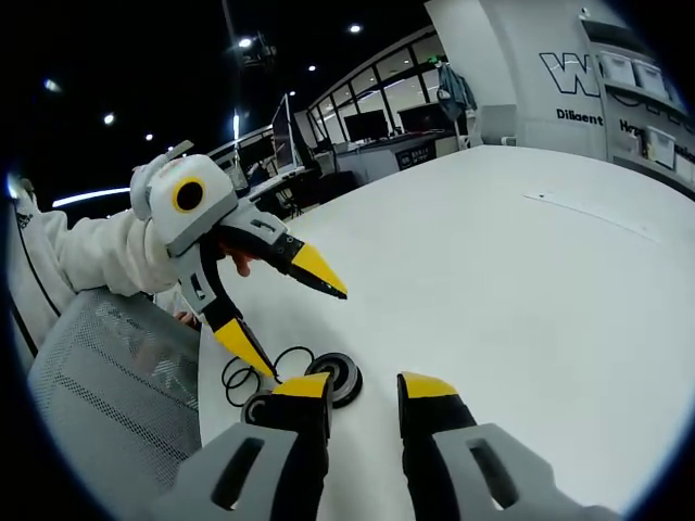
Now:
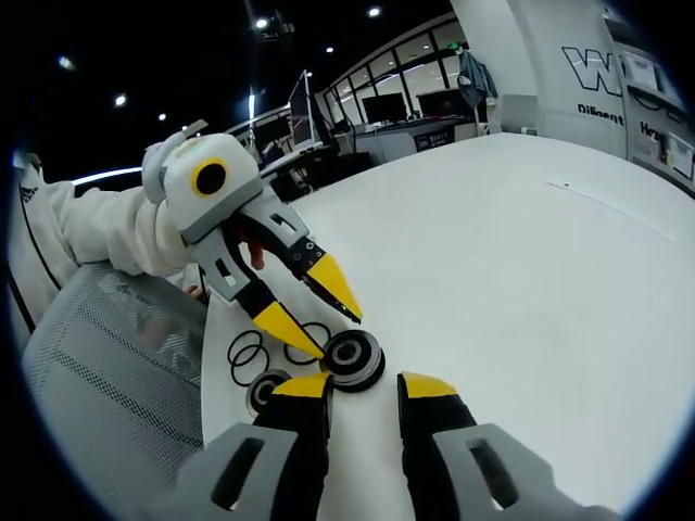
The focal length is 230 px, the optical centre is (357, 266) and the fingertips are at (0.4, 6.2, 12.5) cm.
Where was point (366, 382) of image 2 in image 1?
[346, 399]
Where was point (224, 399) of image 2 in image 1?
[220, 418]
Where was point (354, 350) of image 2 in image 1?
[333, 371]
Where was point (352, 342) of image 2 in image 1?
[332, 364]
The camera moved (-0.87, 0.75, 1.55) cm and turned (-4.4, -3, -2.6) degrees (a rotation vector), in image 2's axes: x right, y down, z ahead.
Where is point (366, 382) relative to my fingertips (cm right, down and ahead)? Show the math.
Same point in image 1: (346, 399)
Lens distortion: too large to triangulate
Depth by eye: about 12.8 cm
Right of the camera: about 0.6 cm
Down from the camera: about 7.1 cm
Offset = (right, down, depth) - fingertips = (0.6, 7.1, 12.8) - (0.4, 6.2, 12.5) = (0.2, 0.9, 0.3) cm
Would the fingertips close on that exact spot? yes
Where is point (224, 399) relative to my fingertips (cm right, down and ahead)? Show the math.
Same point in image 1: (220, 418)
Lens distortion: too large to triangulate
Depth by eye: about 14.7 cm
Right of the camera: about -11.3 cm
Down from the camera: about 11.4 cm
Offset = (right, down, depth) - fingertips = (-11.3, 11.4, 14.7) - (0.4, 6.2, 12.5) = (-11.7, 5.2, 2.2) cm
Would the fingertips close on that exact spot? no
